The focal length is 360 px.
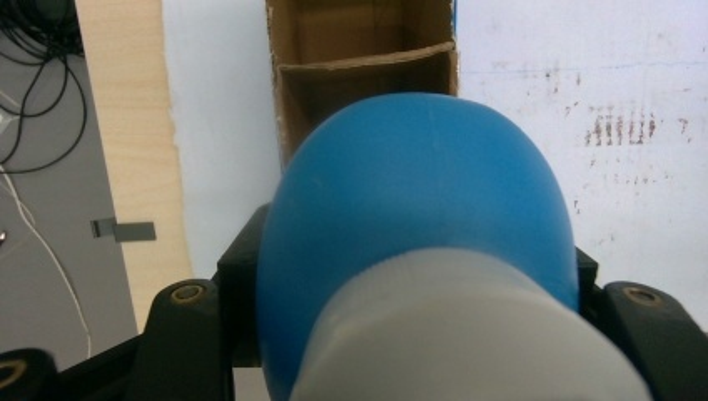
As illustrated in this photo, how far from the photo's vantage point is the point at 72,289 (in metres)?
1.08

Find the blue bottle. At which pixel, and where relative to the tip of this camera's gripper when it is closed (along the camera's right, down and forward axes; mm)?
(418, 192), offset (4, -9, -35)

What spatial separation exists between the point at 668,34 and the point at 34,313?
1.57 meters

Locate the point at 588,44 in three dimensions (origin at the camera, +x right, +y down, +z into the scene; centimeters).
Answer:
(23.3, -15.6, 35.7)

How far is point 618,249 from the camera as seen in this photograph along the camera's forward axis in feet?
1.31

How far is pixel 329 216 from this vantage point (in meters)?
0.08

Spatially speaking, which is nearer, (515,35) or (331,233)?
(331,233)

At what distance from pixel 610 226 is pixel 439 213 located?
412mm

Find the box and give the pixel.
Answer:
[368, 50]

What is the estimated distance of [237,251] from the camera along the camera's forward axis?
95 mm

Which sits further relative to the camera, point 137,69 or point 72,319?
point 72,319

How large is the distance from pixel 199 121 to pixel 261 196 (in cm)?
9.8

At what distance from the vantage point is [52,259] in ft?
3.49

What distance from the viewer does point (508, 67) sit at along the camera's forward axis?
14.19 inches

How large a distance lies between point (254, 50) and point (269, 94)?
0.04 m

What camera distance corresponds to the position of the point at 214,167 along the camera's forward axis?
378 millimetres

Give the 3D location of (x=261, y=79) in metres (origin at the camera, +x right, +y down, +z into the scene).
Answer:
(-0.092, -0.122, 0.360)

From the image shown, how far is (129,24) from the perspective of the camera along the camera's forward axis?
355 millimetres

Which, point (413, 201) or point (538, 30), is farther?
point (538, 30)
